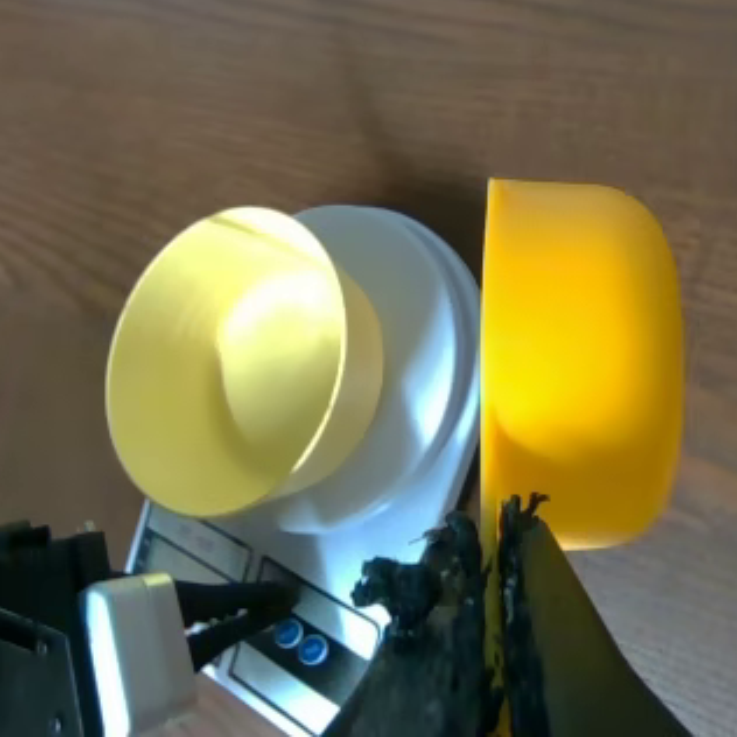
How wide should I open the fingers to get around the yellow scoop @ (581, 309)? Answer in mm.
31 millimeters.
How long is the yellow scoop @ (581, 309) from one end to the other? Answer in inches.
2.2 inches.
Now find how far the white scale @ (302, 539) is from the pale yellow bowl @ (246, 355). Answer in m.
0.083 meters.
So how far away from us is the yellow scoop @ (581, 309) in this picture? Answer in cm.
11.0 centimeters.
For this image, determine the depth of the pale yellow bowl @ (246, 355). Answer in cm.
33.3 centimeters.
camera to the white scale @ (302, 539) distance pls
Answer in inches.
12.6 inches.
